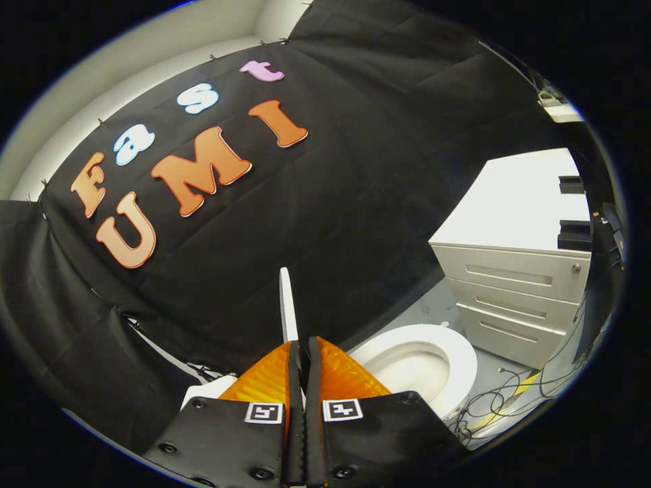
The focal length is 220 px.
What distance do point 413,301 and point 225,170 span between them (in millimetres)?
1318

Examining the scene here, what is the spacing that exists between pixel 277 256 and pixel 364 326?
2.276ft

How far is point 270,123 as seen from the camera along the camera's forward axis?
0.88m

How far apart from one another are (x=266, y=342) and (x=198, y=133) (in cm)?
126.9

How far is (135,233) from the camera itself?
741 mm

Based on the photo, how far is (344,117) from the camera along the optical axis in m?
0.99

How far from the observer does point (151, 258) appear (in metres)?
0.79

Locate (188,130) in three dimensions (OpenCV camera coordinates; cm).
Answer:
(-61.5, -62.4, 76.1)

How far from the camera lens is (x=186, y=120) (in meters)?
0.75

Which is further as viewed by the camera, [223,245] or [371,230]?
[371,230]

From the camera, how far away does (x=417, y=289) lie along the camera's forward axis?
126.1 centimetres

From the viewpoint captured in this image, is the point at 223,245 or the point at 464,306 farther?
the point at 223,245

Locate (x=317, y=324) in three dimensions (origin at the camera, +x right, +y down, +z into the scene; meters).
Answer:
(-0.038, 0.484, 1.101)

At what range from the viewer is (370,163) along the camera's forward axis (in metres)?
1.05

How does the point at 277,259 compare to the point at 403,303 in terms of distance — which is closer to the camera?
the point at 277,259

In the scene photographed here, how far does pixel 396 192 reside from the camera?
111.4 cm

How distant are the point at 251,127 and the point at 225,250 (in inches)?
26.16
